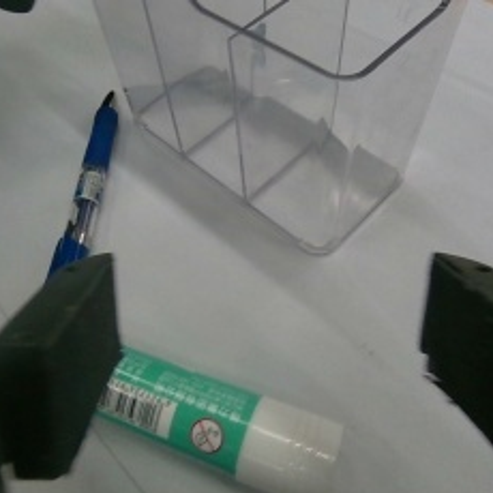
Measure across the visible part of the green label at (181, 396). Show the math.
Physical size ≈ 2.0 cm
Endpoints: (166, 440), (190, 373)
Apparent size = √((190 - 166)² + (440 - 373)²) = 71 px
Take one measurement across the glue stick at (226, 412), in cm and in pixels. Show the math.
Physical size ≈ 2.3 cm
Endpoints: (207, 462), (237, 386)
Apparent size = √((237 - 207)² + (462 - 386)²) = 82 px
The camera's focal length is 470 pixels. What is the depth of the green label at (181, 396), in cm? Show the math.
Depth = focal length · physical size / apparent size = 470 · 2.0 / 71 = 13.2 cm
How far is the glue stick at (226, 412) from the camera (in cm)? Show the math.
Depth = focal length · physical size / apparent size = 470 · 2.3 / 82 = 13.2 cm
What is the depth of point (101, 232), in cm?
20.4
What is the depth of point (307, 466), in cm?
12.8
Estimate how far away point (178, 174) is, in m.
0.218
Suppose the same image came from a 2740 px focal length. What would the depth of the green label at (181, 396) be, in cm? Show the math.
Depth = focal length · physical size / apparent size = 2740 · 2.0 / 71 = 77.2 cm
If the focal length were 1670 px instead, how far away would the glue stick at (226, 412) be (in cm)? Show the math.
Depth = focal length · physical size / apparent size = 1670 · 2.3 / 82 = 46.8 cm
